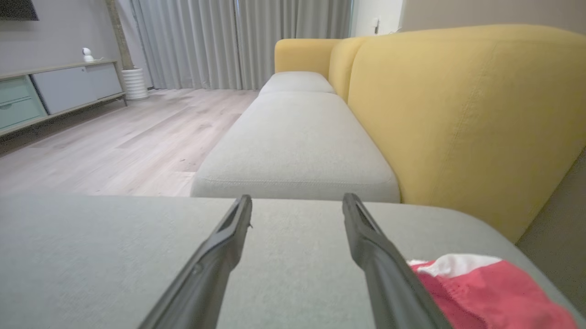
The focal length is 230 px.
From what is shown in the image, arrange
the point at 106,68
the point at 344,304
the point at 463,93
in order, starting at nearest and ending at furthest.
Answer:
the point at 344,304, the point at 463,93, the point at 106,68

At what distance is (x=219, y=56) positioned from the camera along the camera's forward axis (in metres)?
3.33

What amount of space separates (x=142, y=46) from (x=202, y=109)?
1.96 metres

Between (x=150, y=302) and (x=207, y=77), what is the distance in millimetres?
3879

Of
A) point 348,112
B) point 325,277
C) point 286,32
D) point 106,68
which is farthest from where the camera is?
point 286,32

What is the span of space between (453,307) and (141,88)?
12.032 feet

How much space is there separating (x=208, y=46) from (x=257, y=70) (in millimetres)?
776

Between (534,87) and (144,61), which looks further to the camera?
(144,61)

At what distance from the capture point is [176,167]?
1.33 m

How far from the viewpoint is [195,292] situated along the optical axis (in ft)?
0.20

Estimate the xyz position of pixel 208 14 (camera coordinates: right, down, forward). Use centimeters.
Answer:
(-116.3, -233.8, 305.8)

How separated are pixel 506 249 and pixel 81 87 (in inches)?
118.68

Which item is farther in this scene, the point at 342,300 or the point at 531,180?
the point at 531,180

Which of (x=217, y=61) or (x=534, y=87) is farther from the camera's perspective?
(x=217, y=61)

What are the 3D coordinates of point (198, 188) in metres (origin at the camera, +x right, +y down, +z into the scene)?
(-0.244, 0.014, 0.579)

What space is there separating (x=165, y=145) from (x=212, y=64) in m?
2.36

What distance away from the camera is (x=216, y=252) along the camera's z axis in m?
0.08

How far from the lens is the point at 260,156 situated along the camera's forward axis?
2.044 ft

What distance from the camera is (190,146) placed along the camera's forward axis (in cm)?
159.8

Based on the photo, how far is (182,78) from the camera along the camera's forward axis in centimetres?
352.5

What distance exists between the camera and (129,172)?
4.207 feet

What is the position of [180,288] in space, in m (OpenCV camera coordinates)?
(-0.031, 0.030, 0.063)

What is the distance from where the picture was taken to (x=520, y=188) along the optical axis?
466mm
